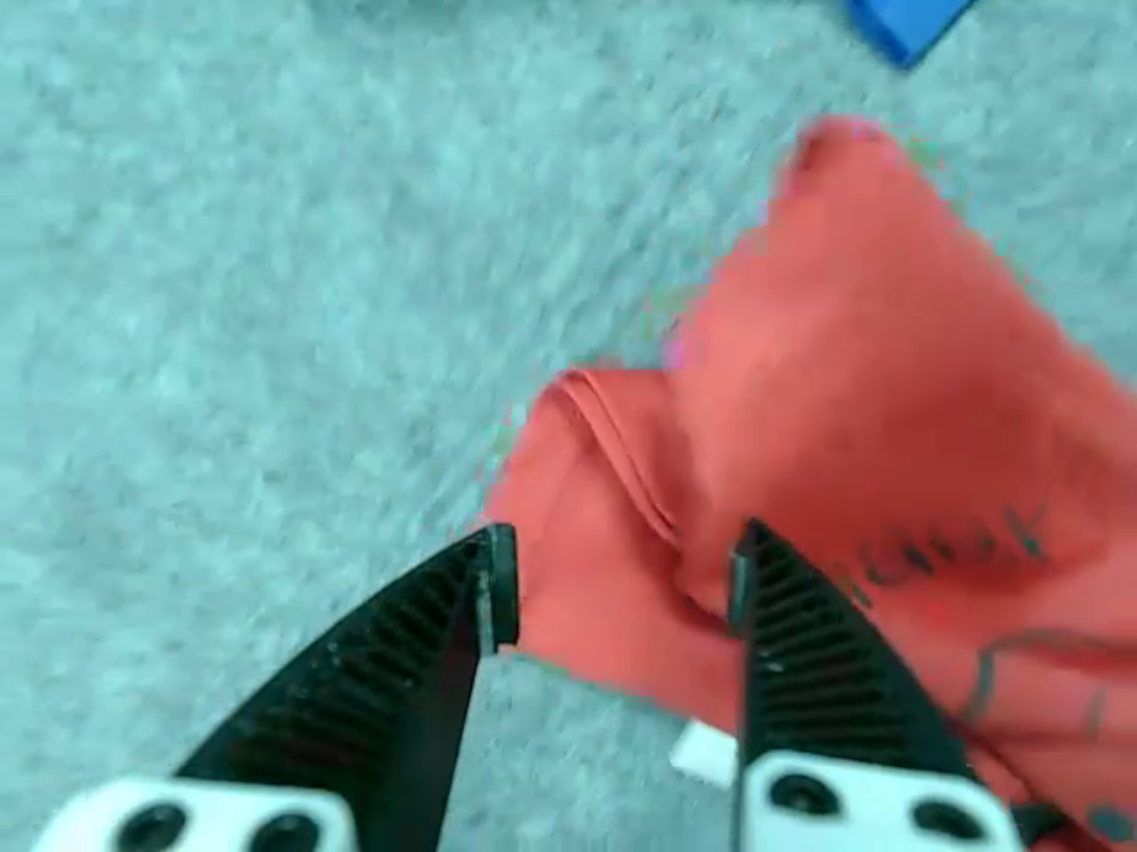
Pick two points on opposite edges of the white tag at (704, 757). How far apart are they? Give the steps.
Real size ~ 1.3 cm
Endpoints: (696, 779), (716, 729)
Apparent size = sqrt((716 - 696)**2 + (779 - 729)**2) = 54 px
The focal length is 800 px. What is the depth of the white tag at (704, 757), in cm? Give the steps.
Depth = focal length * real size / apparent size = 800 * 1.3 / 54 = 19.3 cm
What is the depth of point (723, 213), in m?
0.191
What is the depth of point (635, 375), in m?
0.183
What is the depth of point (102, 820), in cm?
7.0
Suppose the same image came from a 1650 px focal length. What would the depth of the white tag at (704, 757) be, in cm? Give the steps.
Depth = focal length * real size / apparent size = 1650 * 1.3 / 54 = 39.7 cm
